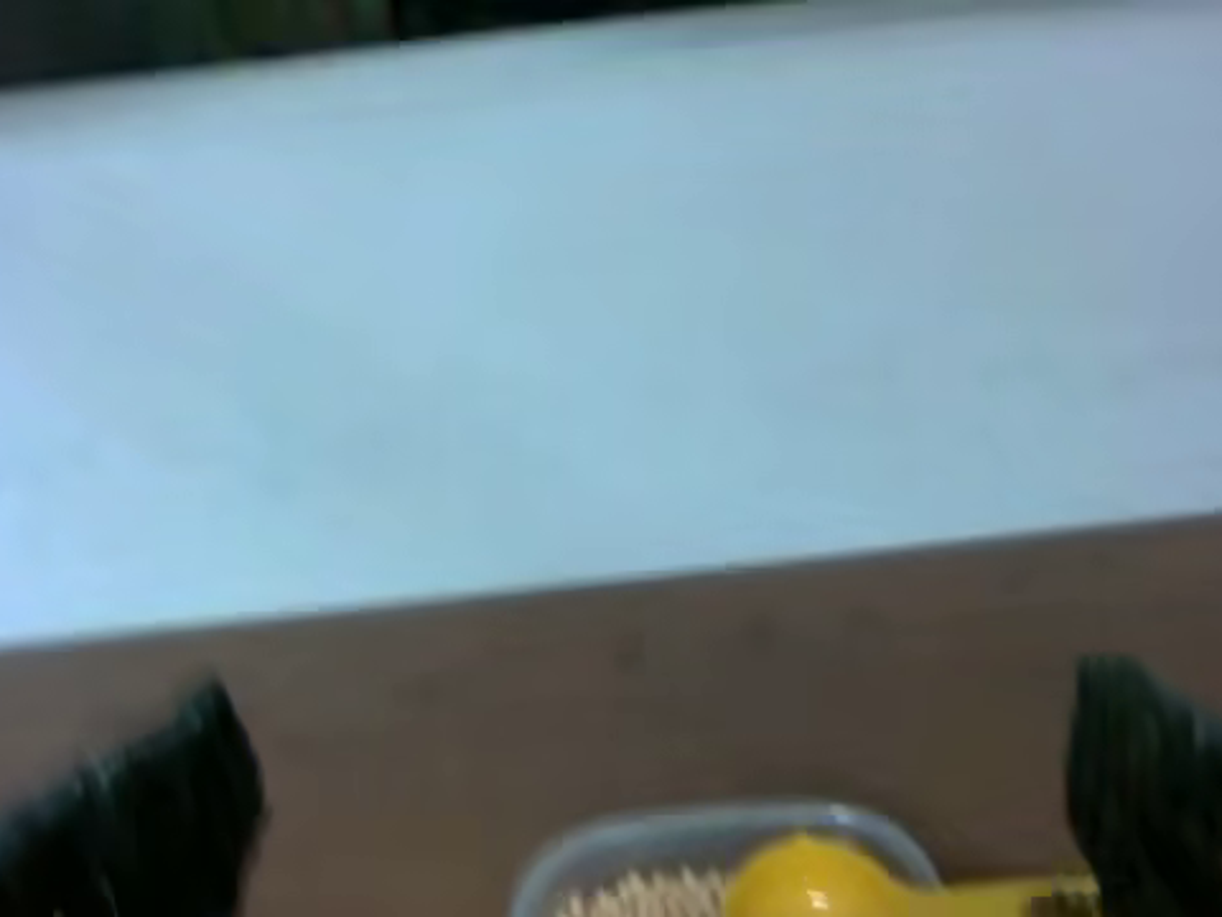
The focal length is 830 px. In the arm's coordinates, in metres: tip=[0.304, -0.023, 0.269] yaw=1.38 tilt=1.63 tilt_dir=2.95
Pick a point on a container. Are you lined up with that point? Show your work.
Container: pixel (645, 854)
Where the gripper would land, going straight down: below the image
Error right in the image ≈ -0.021 m
Error up in the image ≈ 0.175 m
Image right, in the arm's axes = (cos(yaw), sin(yaw)) = (cos(1.38), sin(1.38)) = (0.190, 0.982)
Image up, in the arm's axes = (-sin(yaw), cos(yaw)) = (-0.982, 0.190)
Move = error right × image right + error up × image up = -0.021 × (0.190, 0.982) + 0.175 × (-0.982, 0.190) = (-0.176, 0.013) m
New position = tip + move = (0.304, -0.023) + (-0.176, 0.013) = (0.128, -0.010) m
Length of the move = √((-0.176)² + 0.013²) = 0.176 m
Lined up (within 0.02 m)? 0.176 ≥ 0.02, so no
